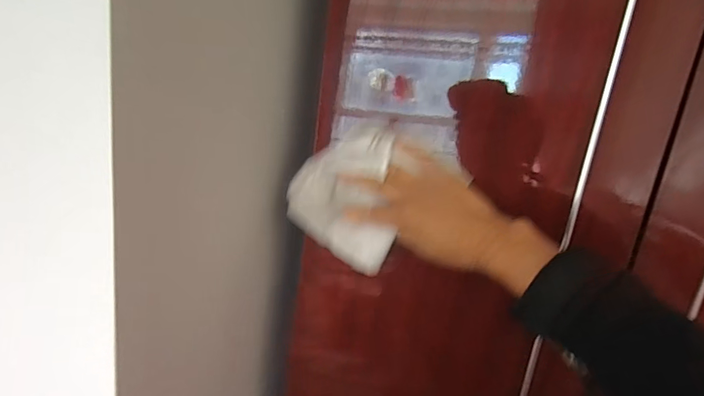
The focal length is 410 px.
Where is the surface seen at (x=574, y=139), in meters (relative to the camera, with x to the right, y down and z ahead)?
(0.210, -0.055, 0.387)

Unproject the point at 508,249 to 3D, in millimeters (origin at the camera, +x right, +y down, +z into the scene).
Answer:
(124, 41, 323)

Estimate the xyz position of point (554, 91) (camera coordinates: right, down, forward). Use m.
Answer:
(0.192, -0.100, 0.388)

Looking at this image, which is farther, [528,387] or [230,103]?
[528,387]

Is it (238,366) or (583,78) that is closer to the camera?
(583,78)

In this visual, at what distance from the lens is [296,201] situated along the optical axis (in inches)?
17.09

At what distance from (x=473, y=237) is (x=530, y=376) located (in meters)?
0.209

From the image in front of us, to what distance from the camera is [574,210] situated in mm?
397

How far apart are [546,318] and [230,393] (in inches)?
14.29

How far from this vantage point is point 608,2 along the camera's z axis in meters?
0.354

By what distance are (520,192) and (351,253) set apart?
0.181m

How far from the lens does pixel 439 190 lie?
0.379 m

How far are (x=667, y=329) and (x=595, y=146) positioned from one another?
0.570ft

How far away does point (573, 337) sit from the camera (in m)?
0.289

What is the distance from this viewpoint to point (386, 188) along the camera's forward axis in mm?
403

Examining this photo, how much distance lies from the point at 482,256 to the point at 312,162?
202mm

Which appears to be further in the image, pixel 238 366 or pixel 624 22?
pixel 238 366

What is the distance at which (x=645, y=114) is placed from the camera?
36.1cm

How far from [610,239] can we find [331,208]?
276mm

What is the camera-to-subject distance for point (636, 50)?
354 mm

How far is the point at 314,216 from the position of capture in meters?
0.435
